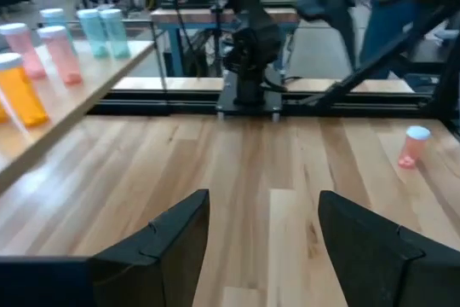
Question: To keep a tool well away from the white cap @ (417, 132), on which side of the pink bottle @ (16, 32) should it wait, left or right in the image?
Answer: Left

Question: When the white cap @ (417, 132) is dragged toward the photo's centre, which side of it leads, left or right?
Answer: Left

Question: Would shifting the gripper slightly rightward, as seen by the camera, bring it nearer to the pink bottle @ (16, 32)?
Answer: No

Question: Rotating the picture 90 degrees counterclockwise, which would sit farther right, the white cap @ (417, 132) or the pink bottle @ (16, 32)?
Answer: The white cap

